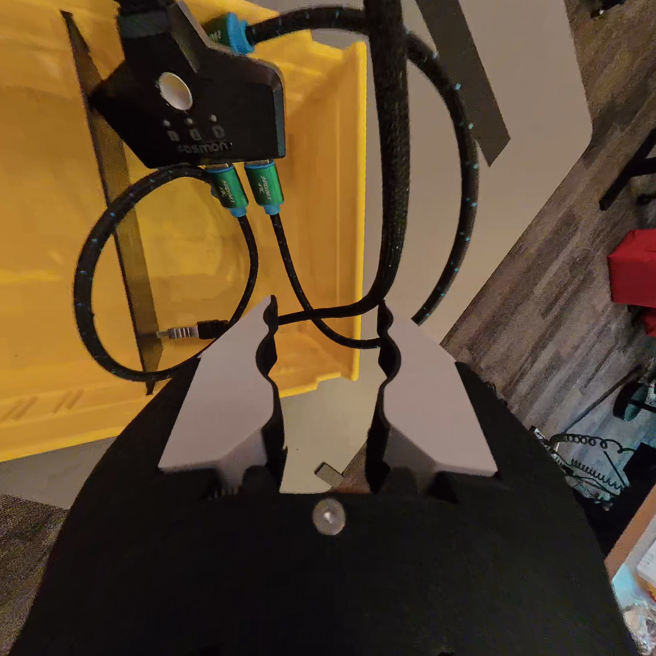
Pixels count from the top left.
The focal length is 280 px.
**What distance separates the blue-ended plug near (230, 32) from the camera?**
12.5 centimeters from the camera.

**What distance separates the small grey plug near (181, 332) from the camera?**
22.6 centimeters from the camera.

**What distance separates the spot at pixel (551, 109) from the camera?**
36.4 centimeters from the camera.

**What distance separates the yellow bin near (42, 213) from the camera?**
19.5 centimeters from the camera.

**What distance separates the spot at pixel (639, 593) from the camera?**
104.1 centimeters from the camera.

